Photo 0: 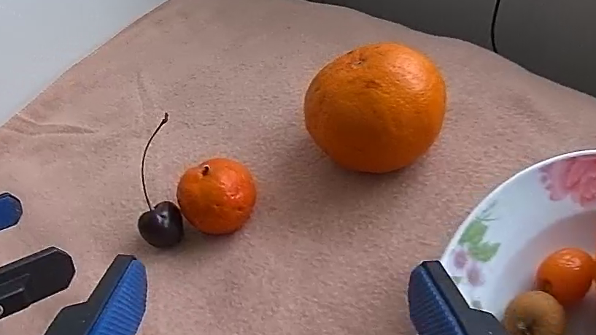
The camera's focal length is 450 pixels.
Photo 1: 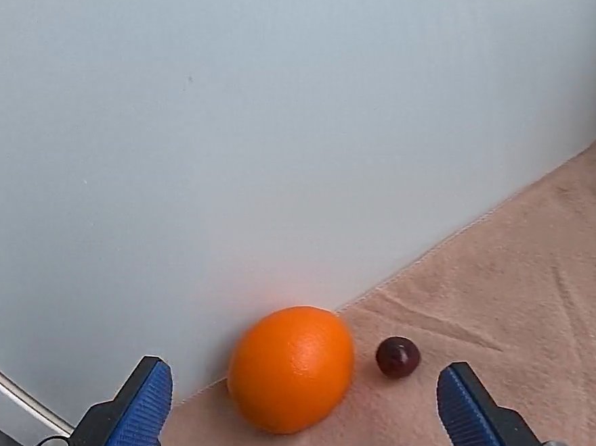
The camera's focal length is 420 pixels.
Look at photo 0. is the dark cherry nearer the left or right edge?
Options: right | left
left
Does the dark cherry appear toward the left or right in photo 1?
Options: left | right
right
